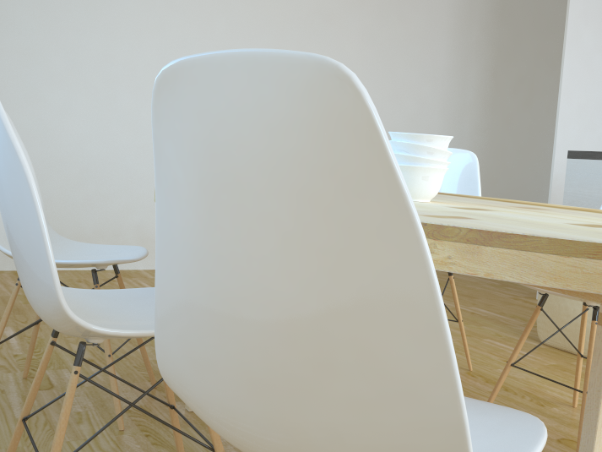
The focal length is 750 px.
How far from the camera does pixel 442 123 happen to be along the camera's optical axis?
19.8 ft

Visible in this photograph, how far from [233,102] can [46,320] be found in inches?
33.4

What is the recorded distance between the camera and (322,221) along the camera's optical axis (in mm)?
685

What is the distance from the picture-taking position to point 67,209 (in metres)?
4.75

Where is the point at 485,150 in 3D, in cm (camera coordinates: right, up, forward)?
(157, 64, 628)

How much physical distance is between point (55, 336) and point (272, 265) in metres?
1.03

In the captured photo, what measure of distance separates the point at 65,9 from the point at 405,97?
2.59 metres

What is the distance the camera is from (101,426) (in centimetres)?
218

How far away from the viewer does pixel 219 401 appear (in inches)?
33.6

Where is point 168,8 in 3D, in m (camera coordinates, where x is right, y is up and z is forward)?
(-0.86, 1.41, 4.90)

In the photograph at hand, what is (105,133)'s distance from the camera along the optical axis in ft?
15.7

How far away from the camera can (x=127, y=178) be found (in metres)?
4.90

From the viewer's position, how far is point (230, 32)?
511 cm

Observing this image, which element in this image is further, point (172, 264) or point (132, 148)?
point (132, 148)

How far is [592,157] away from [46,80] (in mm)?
3179

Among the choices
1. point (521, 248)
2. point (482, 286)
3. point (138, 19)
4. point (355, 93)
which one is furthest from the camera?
point (482, 286)

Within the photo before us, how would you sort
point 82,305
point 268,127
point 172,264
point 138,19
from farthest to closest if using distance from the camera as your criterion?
1. point 138,19
2. point 82,305
3. point 172,264
4. point 268,127

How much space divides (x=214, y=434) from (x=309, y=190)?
0.97 metres

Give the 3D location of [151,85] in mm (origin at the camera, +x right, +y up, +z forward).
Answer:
(-970, 912, 4900)

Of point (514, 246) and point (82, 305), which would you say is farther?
point (82, 305)

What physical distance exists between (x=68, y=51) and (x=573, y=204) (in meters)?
3.10

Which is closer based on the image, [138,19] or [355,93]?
[355,93]

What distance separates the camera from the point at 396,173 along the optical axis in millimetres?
644
